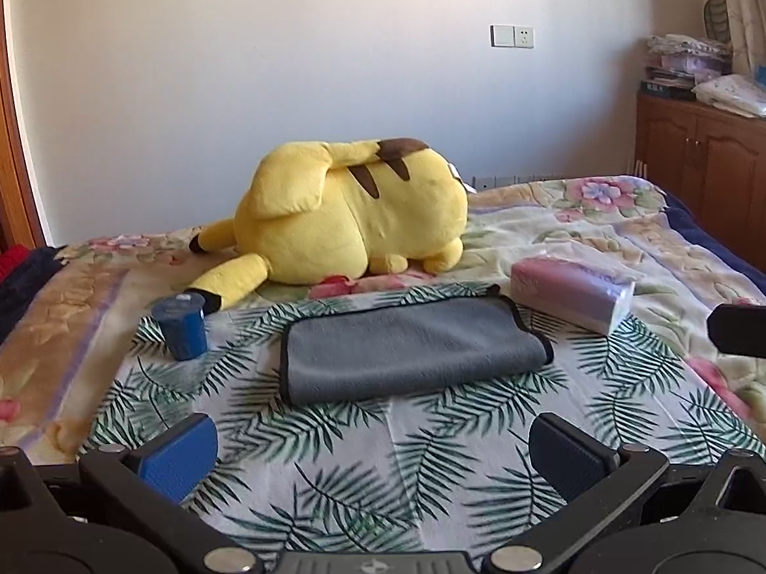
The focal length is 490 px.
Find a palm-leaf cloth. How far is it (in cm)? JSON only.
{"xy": [372, 480], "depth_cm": 39.0}
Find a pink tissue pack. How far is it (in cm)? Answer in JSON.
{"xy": [568, 294], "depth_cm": 58.0}
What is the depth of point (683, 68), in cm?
140.2
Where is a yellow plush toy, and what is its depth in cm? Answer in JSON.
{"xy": [353, 219], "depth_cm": 75.4}
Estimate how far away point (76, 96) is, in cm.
143.7
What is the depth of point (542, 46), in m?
1.580
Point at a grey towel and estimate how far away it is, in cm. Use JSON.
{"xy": [405, 346], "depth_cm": 55.2}
